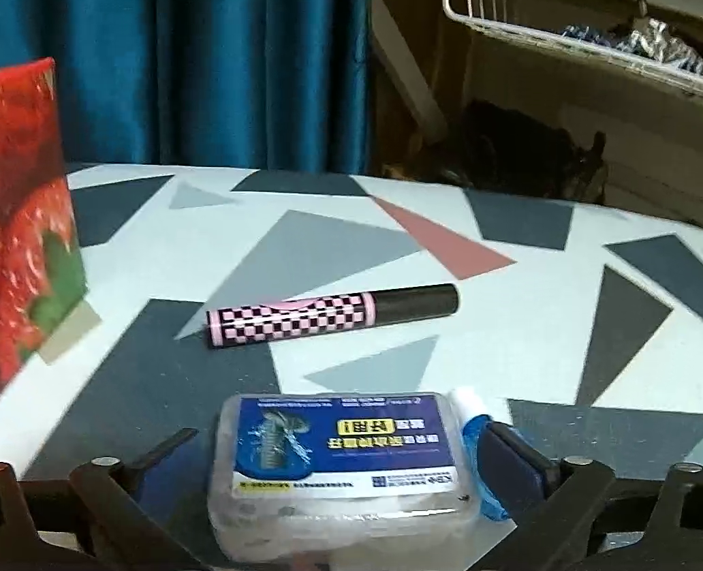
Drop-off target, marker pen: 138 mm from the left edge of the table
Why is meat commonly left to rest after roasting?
Resting allows the meat to retain more of its juices when it is carved.
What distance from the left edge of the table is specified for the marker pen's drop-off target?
The specified distance is 138 mm from the left edge of the table.
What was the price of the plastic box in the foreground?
The photo cannot show that.
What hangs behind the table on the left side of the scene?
A blue curtain hangs behind the table.
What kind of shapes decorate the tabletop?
The tabletop is decorated with angular geometric shapes, including triangles.
For this image, determine the depth of the pink-and-black checkered tube at pixel (332,313). I need it in cm.
23.9
What depth would a depth sensor at the camera report for the spot at pixel (345,468), in cm?
14.4
